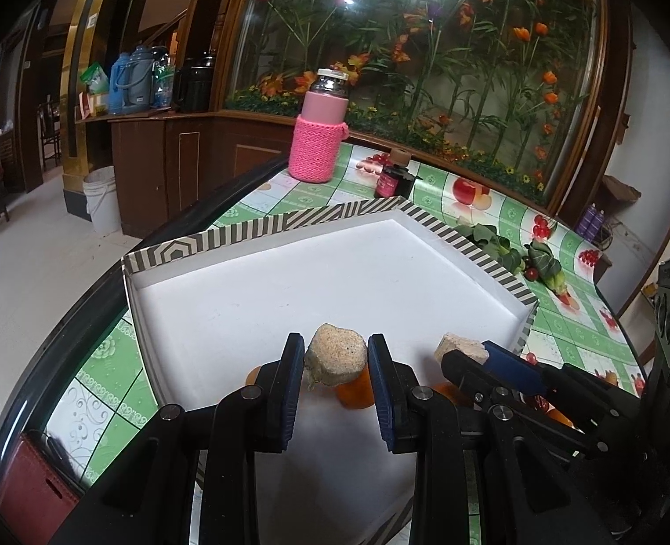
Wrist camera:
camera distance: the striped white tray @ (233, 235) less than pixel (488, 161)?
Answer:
yes
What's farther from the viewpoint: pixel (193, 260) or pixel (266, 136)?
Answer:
pixel (266, 136)
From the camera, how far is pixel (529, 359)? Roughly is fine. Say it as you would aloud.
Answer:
nine inches
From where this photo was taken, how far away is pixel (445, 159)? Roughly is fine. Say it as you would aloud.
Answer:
forty-four inches
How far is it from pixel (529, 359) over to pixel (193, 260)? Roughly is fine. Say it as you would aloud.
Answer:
thirteen inches
